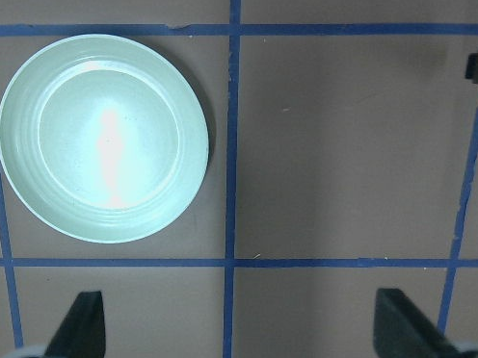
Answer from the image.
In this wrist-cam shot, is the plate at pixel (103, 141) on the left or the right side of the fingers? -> Left.
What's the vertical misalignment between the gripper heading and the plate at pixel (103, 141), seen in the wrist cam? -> Up: 2.5 centimeters.
